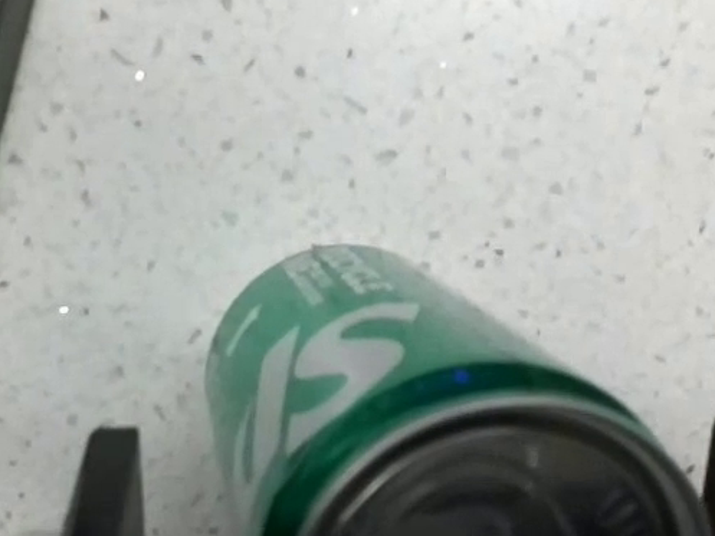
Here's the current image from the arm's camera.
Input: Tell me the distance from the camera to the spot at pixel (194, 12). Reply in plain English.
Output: Looks like 0.216 meters.
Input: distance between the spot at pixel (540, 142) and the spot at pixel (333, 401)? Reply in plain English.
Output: They're about 0.108 meters apart.
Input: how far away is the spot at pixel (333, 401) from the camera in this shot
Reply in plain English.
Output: Looks like 0.151 meters.
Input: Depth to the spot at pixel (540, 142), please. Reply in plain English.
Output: Somewhere near 0.239 meters.
